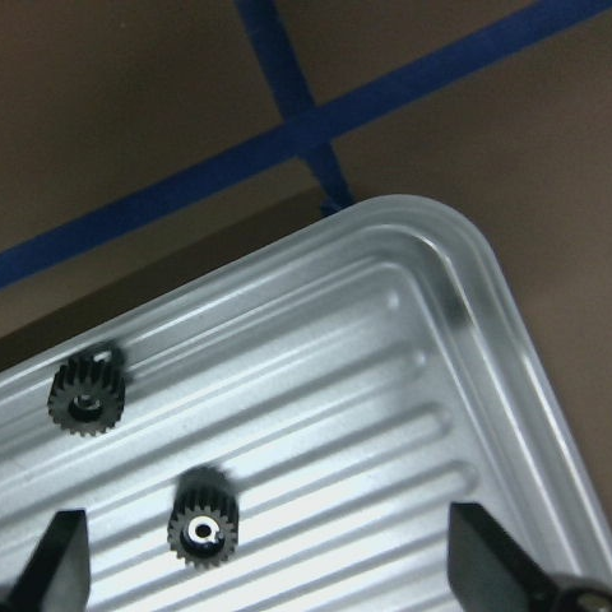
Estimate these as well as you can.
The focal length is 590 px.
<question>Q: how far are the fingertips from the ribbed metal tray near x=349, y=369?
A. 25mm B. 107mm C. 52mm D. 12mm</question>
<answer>C.</answer>
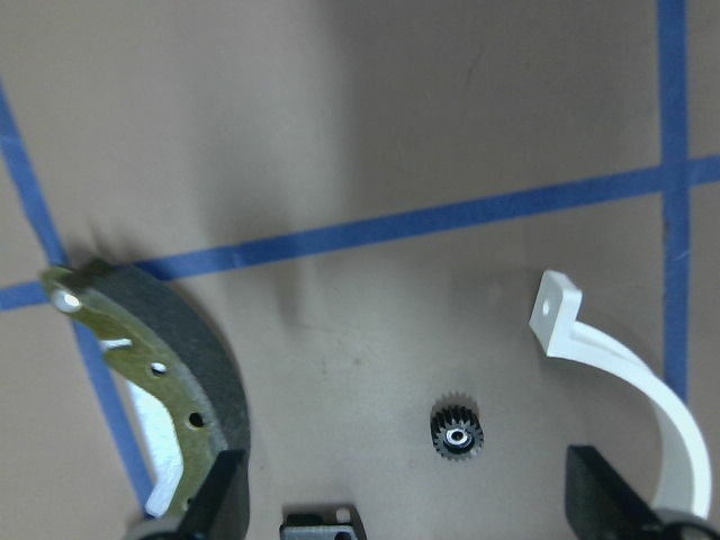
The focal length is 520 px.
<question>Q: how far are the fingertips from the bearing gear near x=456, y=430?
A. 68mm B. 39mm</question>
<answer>A.</answer>
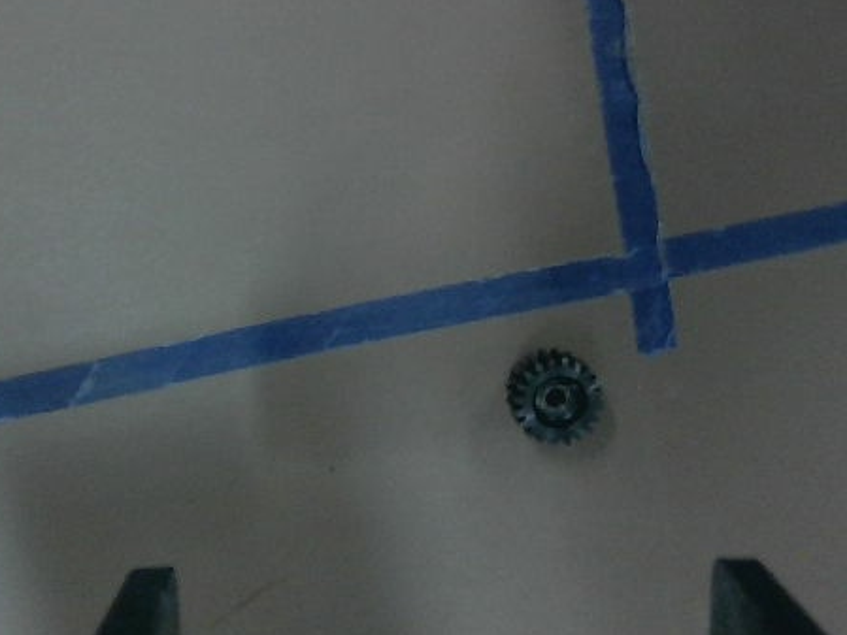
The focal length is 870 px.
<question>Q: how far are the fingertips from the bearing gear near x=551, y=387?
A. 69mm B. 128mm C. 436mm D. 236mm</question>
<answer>A.</answer>
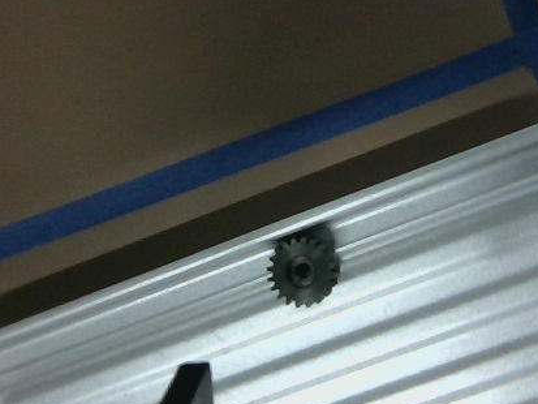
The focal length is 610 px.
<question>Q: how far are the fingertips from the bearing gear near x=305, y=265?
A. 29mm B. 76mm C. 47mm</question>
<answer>C.</answer>
